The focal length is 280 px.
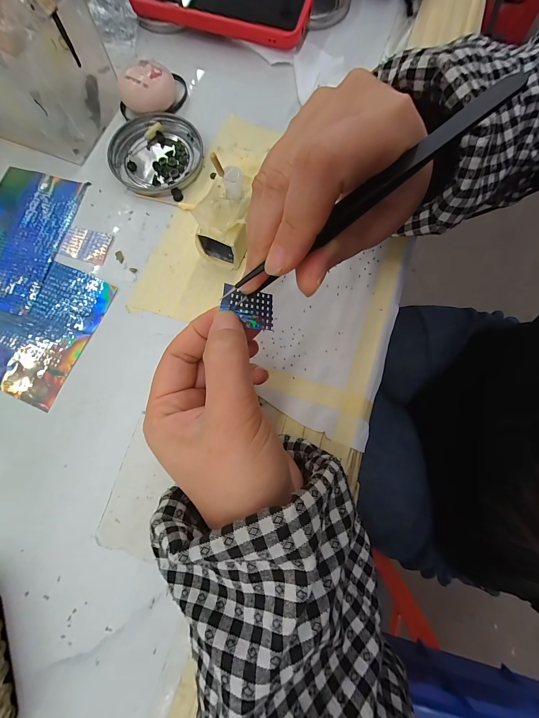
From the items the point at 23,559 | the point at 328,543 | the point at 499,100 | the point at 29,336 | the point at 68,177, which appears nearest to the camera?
the point at 499,100

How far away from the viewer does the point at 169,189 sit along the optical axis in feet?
0.78

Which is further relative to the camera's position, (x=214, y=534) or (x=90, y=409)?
(x=90, y=409)

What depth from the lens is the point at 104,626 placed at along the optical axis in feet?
0.59

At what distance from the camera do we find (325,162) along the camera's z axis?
92 mm

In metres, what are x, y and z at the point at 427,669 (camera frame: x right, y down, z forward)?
(0.201, 0.393, 0.358)

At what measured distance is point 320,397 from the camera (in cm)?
20.6

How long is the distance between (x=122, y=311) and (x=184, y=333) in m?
0.10

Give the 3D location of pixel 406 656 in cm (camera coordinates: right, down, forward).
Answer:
(18.0, 39.2, 37.2)

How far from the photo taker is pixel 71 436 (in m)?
0.20

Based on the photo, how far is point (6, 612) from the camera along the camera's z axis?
0.592 ft

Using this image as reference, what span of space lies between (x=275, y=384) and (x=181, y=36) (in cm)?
35.3

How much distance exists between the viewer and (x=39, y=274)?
0.747 ft

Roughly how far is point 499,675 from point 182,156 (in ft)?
2.36

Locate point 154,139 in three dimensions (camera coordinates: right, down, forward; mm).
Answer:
(-103, -198, 254)

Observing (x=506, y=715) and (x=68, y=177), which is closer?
(x=68, y=177)

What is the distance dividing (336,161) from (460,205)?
0.12m

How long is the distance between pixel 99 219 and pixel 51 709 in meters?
0.34

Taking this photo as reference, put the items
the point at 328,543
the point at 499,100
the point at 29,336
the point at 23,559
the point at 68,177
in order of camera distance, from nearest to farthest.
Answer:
1. the point at 499,100
2. the point at 328,543
3. the point at 23,559
4. the point at 29,336
5. the point at 68,177

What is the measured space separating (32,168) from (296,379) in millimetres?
296

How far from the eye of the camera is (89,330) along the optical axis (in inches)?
8.61

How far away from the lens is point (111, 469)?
19.9 centimetres

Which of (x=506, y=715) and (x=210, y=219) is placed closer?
(x=210, y=219)
